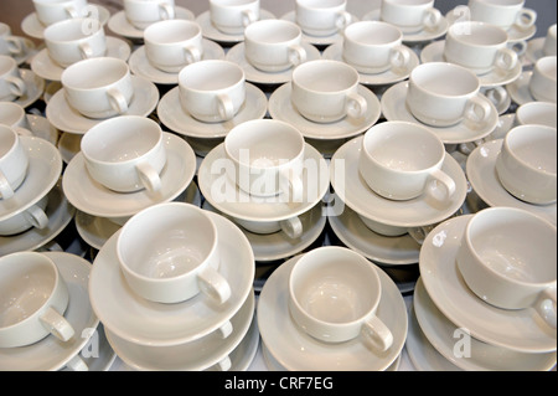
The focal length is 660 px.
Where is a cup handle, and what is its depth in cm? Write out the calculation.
Location: (213, 284)
Opposite edges: (201, 272), (227, 299)
Size in pixels = √((227 − 201)² + (299 − 272)²) = 37 px
Physical size ≈ 3.1 cm
Depth = focal length × physical size / size in pixels = 660 × 3.1 / 37 = 55.3 cm
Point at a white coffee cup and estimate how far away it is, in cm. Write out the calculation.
Location: (172, 255)
Opposite edges: (124, 225), (230, 291)
Size in pixels = √((230 − 124)² + (291 − 225)²) = 125 px
Physical size ≈ 11.6 cm
Depth = focal length × physical size / size in pixels = 660 × 11.6 / 125 = 61.2 cm
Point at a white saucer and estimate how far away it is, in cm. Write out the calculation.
Location: (170, 315)
Opposite edges: (97, 314), (253, 276)
Size in pixels = √((253 − 97)² + (314 − 276)²) = 161 px
Physical size ≈ 13.8 cm
Depth = focal length × physical size / size in pixels = 660 × 13.8 / 161 = 56.6 cm
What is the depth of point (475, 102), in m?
0.714
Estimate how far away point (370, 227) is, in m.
0.694
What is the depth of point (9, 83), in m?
0.833
